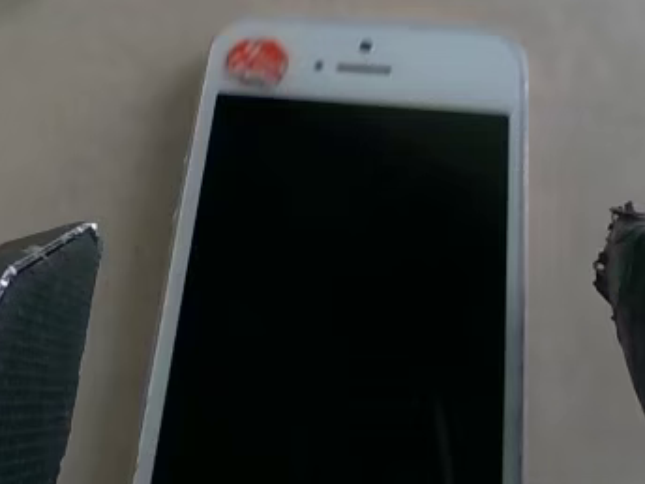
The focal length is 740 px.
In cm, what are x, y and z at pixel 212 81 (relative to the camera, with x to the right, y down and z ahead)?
(-2.0, -2.9, 13.1)

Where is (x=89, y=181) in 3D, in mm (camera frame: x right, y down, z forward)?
(-42, -11, 129)

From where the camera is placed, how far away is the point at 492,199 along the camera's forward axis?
0.409 feet

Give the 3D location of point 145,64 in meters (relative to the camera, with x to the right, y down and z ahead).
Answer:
(-0.034, -0.034, 0.136)

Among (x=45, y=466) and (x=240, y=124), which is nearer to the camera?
(x=45, y=466)

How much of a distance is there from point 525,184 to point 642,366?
1.74 inches

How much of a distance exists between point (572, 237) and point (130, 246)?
0.074 m

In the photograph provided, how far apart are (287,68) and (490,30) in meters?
0.040

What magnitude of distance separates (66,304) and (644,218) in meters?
0.073

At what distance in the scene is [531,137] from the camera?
132 millimetres

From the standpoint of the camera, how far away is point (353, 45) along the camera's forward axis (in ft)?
0.436

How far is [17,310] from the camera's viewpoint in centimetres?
7.3

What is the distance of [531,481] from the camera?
0.109m

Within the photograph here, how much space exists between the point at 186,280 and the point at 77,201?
0.027 metres

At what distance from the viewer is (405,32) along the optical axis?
134 millimetres

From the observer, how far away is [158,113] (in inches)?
5.26

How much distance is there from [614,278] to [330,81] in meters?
0.059

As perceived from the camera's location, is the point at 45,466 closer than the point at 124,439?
Yes

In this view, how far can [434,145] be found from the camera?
0.127 meters

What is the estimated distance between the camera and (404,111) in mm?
129
